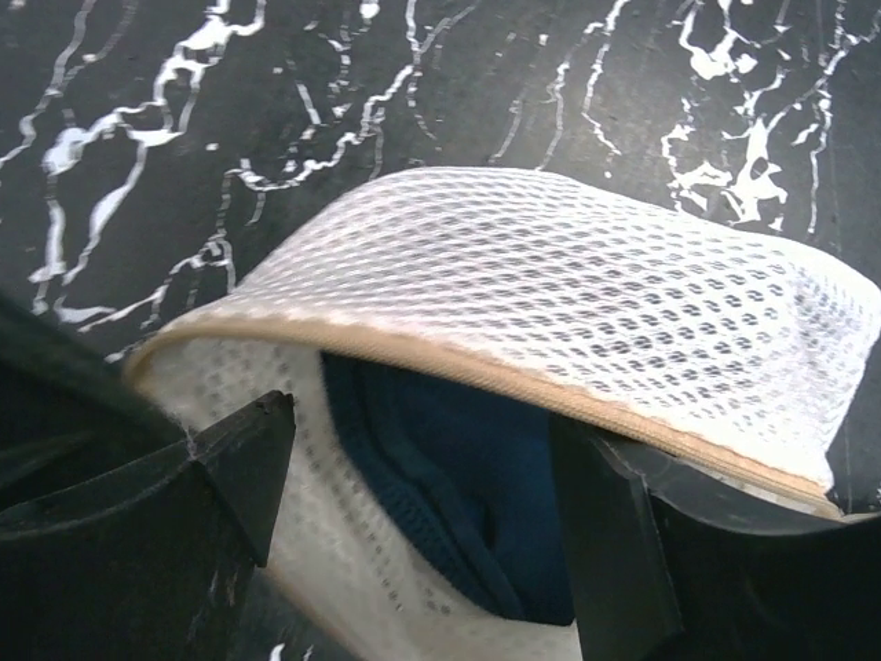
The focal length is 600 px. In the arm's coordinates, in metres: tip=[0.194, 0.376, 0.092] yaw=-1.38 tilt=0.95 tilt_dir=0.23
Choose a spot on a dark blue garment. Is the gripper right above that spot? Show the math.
Dark blue garment: at (445, 444)
Spot straight below the gripper: (432, 400)
Offset right in the picture ≈ 0.004 m
Offset up in the picture ≈ -0.015 m
Picture right, in the arm's axes = (cos(yaw), sin(yaw)) = (cos(-1.38), sin(-1.38)) = (0.190, -0.982)
Picture up, in the arm's axes = (-sin(yaw), cos(yaw)) = (0.982, 0.190)
Move = offset right × picture right + offset up × picture up = 0.004 × (0.190, -0.982) + (-0.015) × (0.982, 0.190) = (-0.014, -0.007) m
Target = tip + move = (0.194, 0.376) + (-0.014, -0.007) = (0.180, 0.369) m
Length of the move = √((-0.014)² + (-0.007)²) = 0.016 m
Lined up (within 0.02 m)? 0.016 < 0.02, so yes
